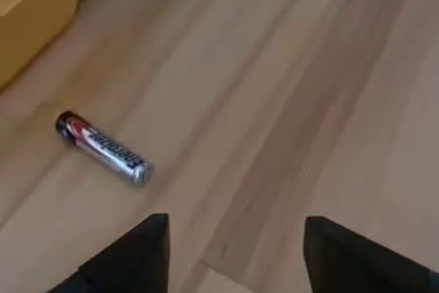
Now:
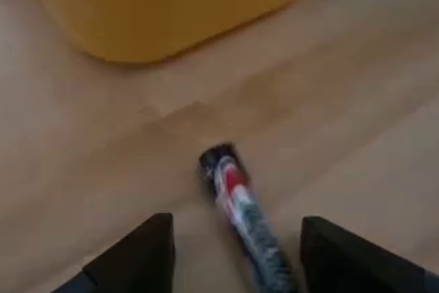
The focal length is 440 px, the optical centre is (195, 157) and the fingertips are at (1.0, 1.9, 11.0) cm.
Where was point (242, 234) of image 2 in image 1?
[99, 151]
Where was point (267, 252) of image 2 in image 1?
[117, 152]
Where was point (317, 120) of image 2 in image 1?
[119, 78]
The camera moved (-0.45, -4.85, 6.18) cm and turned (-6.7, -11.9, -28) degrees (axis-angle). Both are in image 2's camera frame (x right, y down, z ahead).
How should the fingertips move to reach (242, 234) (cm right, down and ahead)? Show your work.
Match in image 1: (99, 151)
Lens distortion: small
Corrected for the turn = (99, 151) rotated by (6.7, 11.9, 28) degrees = (214, 79)
Disparity in y = 79 - 234 = -155 px
Pixels from centre = 79 - 157 = -78 px
Depth = (focal length * move down - pixels from centre * move ahead) / disparity = (440 * (-4.85) - (-78) * 6.18) / (-155) = (-2134 - (-482.04)) / (-155) = -1651.96 / (-155) = 10.7 cm
Right of the camera = (x - centre x) * depth / focal length = (242 - 195) * 10.7 / 440 = 1.1 cm
Down from the camera = (y - centre y) * depth / focal length = (234 - 157) * 10.7 / 440 = 1.9 cm
Offset = (right, down, depth) - fingertips = (1.1, 1.9, 10.7) - (1.0, 1.9, 11.0) = (0.1, 0.0, -0.3) cm
Between the fingers? yes
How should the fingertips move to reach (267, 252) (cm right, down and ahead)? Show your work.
Match in image 1: (117, 152)
Lens distortion: small
Corrected for the turn = (117, 152) rotated by (6.7, 11.9, 28) degrees = (229, 88)
Disparity in y = 88 - 252 = -164 px
Pixels from centre = 88 - 157 = -69 px
Depth = (focal length * move down - pixels from centre * move ahead) / disparity = (440 * (-4.85) - (-69) * 6.18) / (-164) = (-2134 - (-426.42)) / (-164) = -1707.58 / (-164) = 10.4 cm
Right of the camera = (x - centre x) * depth / focal length = (267 - 195) * 10.4 / 440 = 1.7 cm
Down from the camera = (y - centre y) * depth / focal length = (252 - 157) * 10.4 / 440 = 2.2 cm
Offset = (right, down, depth) - fingertips = (1.7, 2.2, 10.4) - (1.0, 1.9, 11.0) = (0.7, 0.3, -0.6) cm
Between the fingers? yes
